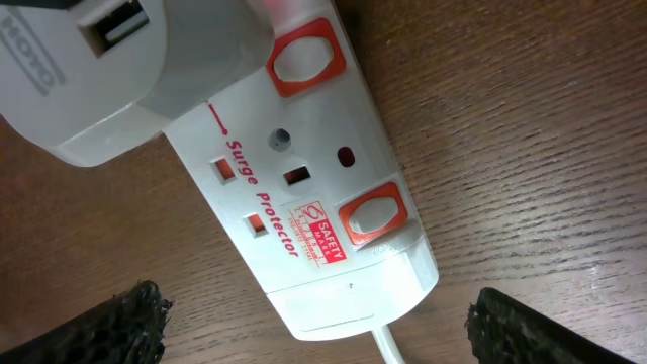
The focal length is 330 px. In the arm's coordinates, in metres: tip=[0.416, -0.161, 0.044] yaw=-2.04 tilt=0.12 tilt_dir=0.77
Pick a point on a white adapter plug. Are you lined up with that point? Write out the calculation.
White adapter plug: at (111, 70)
Spot straight below the gripper: (328, 254)
Offset right in the picture: about -0.040 m
Offset up in the picture: about 0.064 m
Picture right, in the arm's axes = (cos(yaw), sin(yaw)) = (cos(-2.04), sin(-2.04)) = (-0.452, -0.892)
Picture up, in the arm's axes = (-sin(yaw), cos(yaw)) = (0.892, -0.452)
Move = offset right * picture right + offset up * picture up = -0.040 * (-0.452, -0.892) + 0.064 * (0.892, -0.452) = (0.075, 0.007) m
Goal = tip + move = (0.416, -0.161) + (0.075, 0.007) = (0.491, -0.154) m
Distance to move = sqrt(0.075^2 + 0.007^2) = 0.075 m
Lined up (within 0.02 m)? 0.075 >= 0.02, so no
